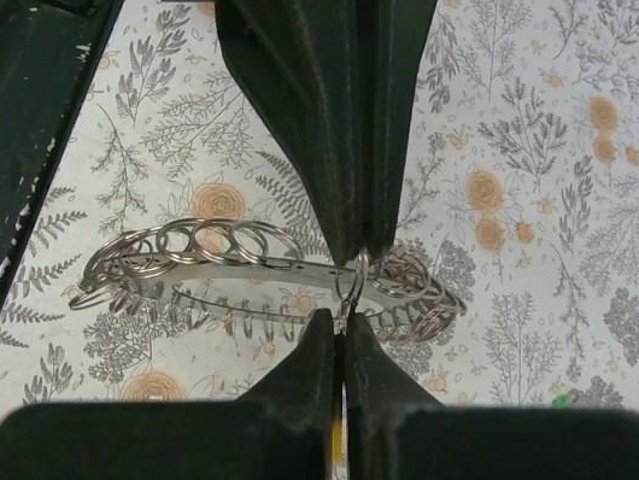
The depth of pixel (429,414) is 0.033 m.
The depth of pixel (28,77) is 0.350 m.
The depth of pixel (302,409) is 0.073 m.
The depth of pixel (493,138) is 0.445 m.
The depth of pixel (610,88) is 0.498 m.
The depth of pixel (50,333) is 0.320 m.
